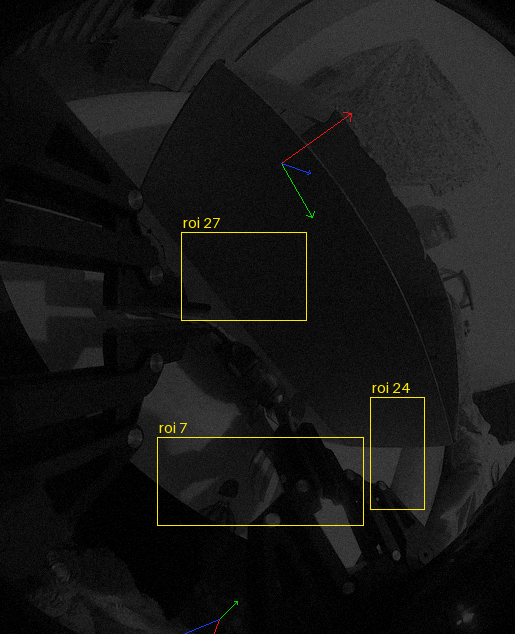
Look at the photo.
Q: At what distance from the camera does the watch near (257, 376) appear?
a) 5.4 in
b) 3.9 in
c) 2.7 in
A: a) 5.4 in
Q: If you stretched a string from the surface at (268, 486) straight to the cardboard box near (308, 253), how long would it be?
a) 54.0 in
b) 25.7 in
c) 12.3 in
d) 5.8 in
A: d) 5.8 in
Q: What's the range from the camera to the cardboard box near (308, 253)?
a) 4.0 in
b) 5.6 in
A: a) 4.0 in
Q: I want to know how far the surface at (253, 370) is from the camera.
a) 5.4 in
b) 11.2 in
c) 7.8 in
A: a) 5.4 in
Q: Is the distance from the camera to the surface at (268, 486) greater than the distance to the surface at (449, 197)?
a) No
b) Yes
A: a) No
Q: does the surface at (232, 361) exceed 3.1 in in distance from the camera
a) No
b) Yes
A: b) Yes
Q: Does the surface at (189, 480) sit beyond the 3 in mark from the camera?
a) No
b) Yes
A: b) Yes
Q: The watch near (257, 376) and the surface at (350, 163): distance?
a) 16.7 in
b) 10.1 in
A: b) 10.1 in
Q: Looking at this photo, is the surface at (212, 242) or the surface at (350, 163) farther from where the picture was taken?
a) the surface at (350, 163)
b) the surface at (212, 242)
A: a) the surface at (350, 163)
